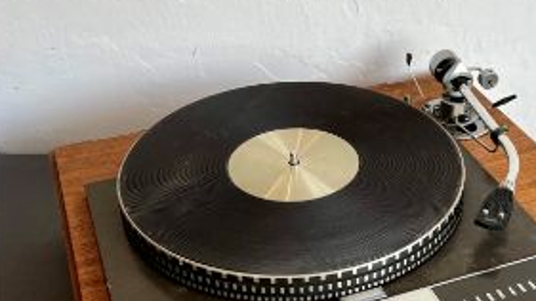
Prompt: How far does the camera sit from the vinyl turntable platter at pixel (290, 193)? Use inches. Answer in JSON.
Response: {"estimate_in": 40.8}

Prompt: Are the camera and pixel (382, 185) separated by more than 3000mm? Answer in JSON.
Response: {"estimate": false}

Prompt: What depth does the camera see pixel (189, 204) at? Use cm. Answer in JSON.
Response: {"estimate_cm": 102.7}

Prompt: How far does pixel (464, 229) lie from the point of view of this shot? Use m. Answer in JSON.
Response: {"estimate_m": 1.073}

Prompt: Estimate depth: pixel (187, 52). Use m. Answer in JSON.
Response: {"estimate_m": 1.286}

